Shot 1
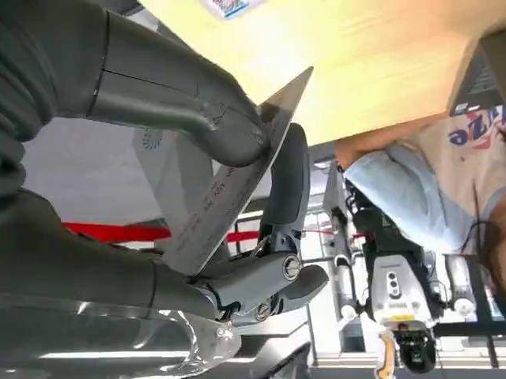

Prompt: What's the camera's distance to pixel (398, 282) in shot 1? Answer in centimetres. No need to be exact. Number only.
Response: 174

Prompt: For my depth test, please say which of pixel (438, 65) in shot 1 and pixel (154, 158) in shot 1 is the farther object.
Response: pixel (154, 158) in shot 1

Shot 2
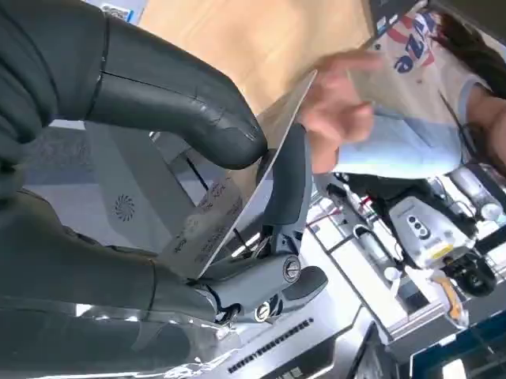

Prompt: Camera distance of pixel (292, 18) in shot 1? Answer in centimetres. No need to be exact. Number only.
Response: 32

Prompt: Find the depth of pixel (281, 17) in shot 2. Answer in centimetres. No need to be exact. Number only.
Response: 41

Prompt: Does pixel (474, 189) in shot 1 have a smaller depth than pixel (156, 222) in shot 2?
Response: yes

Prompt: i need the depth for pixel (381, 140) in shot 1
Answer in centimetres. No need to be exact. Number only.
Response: 78

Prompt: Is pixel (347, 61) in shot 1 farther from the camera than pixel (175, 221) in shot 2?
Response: no

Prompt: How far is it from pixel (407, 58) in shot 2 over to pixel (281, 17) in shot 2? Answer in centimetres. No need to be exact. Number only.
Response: 44

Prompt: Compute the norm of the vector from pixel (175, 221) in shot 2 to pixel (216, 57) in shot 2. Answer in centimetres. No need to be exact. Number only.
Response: 84

